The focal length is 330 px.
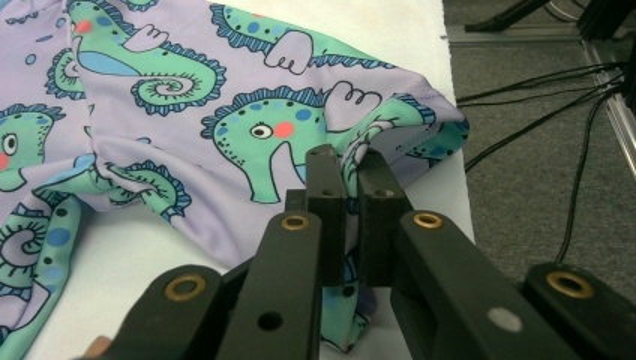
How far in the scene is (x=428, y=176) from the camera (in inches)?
4.00

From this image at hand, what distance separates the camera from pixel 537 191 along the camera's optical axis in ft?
2.727

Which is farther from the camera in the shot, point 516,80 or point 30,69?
point 516,80

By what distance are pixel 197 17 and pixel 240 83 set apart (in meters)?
0.063

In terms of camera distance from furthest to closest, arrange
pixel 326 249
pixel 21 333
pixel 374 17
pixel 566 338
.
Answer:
pixel 374 17 > pixel 21 333 > pixel 326 249 > pixel 566 338

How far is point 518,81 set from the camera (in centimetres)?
99.4

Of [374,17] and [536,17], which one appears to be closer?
[374,17]

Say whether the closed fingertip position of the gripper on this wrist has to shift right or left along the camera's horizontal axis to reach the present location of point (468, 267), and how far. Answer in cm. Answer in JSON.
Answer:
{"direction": "right", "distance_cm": 1.9}

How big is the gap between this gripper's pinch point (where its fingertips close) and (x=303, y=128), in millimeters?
28

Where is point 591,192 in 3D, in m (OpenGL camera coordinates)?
(0.688, -0.032, -0.812)

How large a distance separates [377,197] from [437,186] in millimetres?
32

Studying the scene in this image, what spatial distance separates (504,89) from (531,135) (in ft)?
0.583

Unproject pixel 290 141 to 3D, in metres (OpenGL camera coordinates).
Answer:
(-0.009, 0.013, -0.111)

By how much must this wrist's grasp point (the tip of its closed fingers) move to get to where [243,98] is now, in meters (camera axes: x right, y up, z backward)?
(-0.038, 0.039, -0.016)

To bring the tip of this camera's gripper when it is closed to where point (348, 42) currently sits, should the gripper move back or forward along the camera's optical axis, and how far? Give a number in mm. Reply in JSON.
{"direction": "forward", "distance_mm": 41}

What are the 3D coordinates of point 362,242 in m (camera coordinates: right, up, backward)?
(0.011, -0.015, -0.081)

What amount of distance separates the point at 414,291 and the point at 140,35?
177 millimetres

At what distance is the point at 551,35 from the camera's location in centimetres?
104.5

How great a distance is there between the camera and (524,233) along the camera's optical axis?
786 millimetres

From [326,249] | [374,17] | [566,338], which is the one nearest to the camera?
[566,338]

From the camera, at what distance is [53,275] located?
111 mm

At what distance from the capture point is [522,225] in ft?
2.609

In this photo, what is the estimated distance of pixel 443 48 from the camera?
0.145 m

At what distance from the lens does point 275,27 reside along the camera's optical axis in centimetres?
14.7

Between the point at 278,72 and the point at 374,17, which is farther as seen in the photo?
the point at 374,17

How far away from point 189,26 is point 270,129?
0.092m

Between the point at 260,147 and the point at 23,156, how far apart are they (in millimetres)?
97
